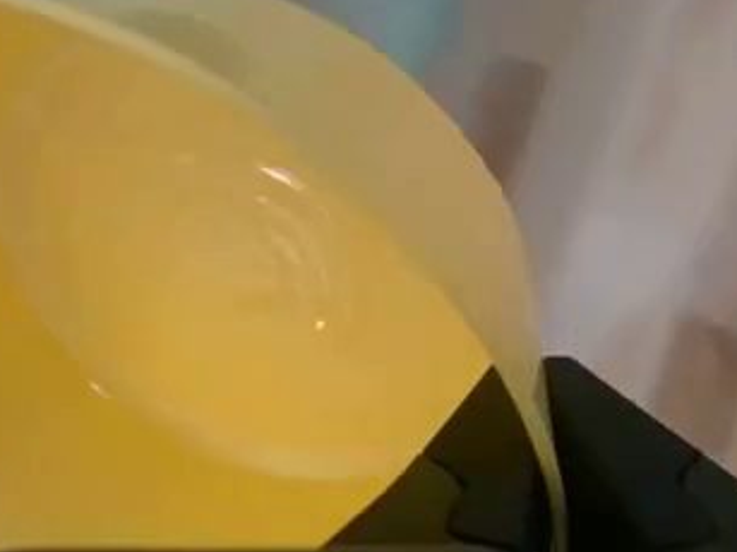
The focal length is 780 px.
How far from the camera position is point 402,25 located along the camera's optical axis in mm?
400

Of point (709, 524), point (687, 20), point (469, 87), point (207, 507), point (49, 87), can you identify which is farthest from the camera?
point (469, 87)

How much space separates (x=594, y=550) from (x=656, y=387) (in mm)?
267

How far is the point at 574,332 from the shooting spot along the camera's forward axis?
1.120 ft

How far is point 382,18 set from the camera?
40.6cm

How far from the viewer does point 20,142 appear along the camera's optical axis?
0.136 metres

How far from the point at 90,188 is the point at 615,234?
0.253 metres

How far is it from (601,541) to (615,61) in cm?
31.5

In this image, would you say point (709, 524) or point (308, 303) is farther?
point (308, 303)

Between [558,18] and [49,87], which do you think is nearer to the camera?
[49,87]

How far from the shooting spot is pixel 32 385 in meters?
0.156

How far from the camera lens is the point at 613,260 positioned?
0.337 meters

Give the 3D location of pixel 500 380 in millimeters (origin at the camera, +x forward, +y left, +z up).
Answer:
(93, -16, -13)

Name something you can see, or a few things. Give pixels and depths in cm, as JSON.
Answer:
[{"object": "yellow mini bowl", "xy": [152, 279], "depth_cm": 14.7}]

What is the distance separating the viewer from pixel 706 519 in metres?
0.060

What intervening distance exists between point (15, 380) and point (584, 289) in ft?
0.812

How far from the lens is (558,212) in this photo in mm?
351

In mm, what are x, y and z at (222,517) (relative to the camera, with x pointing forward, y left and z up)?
(151, 27, -45)
